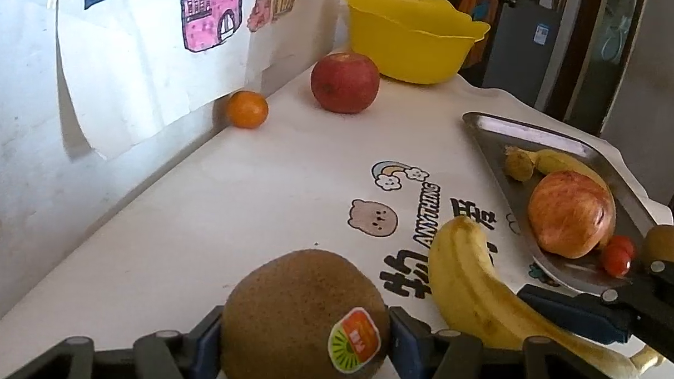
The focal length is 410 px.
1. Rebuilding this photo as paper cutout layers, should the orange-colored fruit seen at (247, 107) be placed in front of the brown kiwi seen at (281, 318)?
no
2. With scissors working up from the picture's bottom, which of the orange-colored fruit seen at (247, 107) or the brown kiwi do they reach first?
the brown kiwi
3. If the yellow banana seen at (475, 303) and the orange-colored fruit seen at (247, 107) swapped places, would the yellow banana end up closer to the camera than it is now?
no
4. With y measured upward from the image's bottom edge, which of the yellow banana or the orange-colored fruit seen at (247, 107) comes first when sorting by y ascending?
the yellow banana
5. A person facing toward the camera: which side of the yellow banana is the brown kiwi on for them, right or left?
right
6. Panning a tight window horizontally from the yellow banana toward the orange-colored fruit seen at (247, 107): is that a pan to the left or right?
left
